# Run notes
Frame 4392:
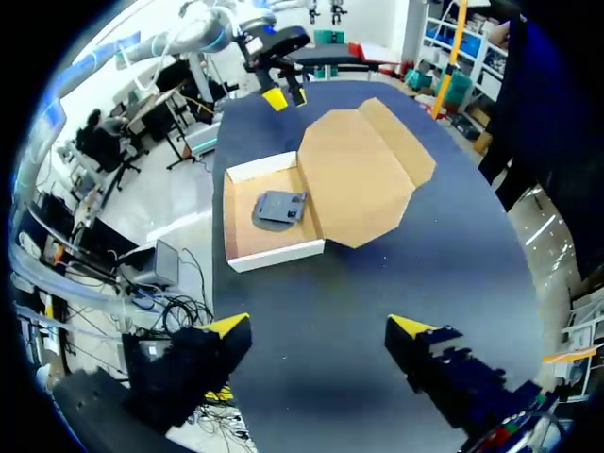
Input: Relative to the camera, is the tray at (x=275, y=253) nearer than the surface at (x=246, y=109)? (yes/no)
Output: Yes.
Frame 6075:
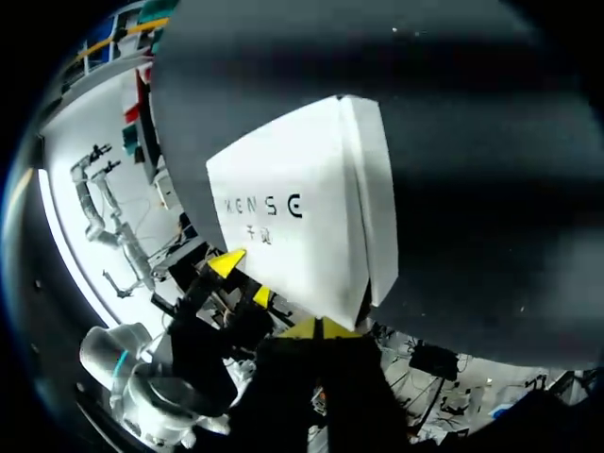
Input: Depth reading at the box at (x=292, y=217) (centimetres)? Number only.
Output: 13.1
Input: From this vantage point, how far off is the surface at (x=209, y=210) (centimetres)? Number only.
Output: 40.1
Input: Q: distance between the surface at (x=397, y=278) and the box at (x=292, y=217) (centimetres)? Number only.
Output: 11.0
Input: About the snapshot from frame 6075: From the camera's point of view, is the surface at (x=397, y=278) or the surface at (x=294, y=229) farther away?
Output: surface at (x=397, y=278)
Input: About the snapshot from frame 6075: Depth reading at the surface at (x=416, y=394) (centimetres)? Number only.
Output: 162.3
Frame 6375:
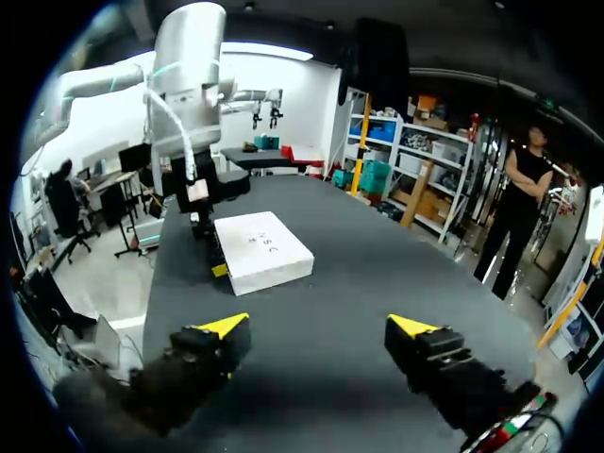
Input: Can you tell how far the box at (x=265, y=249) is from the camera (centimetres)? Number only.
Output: 33.5
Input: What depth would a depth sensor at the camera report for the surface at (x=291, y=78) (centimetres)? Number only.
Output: 256.3
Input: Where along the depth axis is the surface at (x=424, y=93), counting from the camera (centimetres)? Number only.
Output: 188.0
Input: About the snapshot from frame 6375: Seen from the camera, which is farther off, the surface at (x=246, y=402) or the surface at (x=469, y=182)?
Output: surface at (x=469, y=182)
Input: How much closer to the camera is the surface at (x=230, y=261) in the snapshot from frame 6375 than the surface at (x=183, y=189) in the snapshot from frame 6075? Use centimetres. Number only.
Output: 18.5
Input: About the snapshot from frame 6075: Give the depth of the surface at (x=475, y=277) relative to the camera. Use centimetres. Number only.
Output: 11.4
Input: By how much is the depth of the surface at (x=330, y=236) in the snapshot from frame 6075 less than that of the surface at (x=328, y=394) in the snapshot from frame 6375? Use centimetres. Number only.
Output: 6.2
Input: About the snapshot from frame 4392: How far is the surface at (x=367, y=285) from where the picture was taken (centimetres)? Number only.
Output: 28.9
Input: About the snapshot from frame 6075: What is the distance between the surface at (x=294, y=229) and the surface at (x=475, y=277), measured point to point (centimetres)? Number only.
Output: 14.2
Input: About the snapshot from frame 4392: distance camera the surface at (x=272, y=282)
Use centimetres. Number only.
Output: 29.5
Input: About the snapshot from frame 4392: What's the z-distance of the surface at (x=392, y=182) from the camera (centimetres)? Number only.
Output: 23.1
